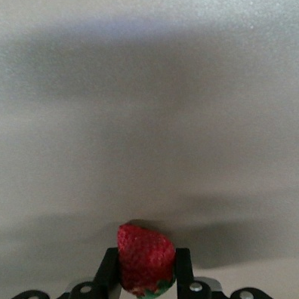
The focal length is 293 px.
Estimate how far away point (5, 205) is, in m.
0.16
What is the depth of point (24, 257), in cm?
17.2
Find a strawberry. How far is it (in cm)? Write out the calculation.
Pixel: (145, 265)
Edges: (119, 262), (174, 262)
Apparent size = 174 - 119 = 55 px
True size ≈ 2.7 cm
Depth = focal length · true size / apparent size = 293 · 2.7 / 55 = 14.4 cm
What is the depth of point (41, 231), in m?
0.16
